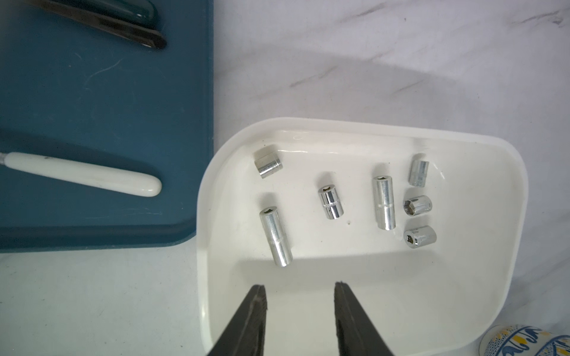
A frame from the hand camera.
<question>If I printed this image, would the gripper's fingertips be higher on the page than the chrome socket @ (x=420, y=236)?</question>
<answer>Nope.</answer>
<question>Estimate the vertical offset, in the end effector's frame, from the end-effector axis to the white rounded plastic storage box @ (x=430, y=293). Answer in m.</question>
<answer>It's 0.101 meters down.</answer>
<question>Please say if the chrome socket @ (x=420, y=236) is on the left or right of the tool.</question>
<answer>Hmm, right.</answer>
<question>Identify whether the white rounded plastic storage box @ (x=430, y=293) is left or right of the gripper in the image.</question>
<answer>Should be right.</answer>
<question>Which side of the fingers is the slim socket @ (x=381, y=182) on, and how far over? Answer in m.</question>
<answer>0.082 meters right, approximately.</answer>
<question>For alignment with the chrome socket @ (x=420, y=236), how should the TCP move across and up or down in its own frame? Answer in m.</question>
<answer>You'd move 0.128 meters right and 0.052 meters down.</answer>
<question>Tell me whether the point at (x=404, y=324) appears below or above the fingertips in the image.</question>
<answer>In the image, the point at (x=404, y=324) is below the fingertips.</answer>
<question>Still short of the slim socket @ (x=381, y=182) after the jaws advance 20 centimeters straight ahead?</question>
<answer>Nope</answer>
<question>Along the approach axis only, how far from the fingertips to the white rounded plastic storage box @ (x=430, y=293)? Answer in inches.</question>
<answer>Looks like 2.7 inches.</answer>
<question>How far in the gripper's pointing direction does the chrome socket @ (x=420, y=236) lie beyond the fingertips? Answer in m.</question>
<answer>Approximately 0.091 meters.</answer>
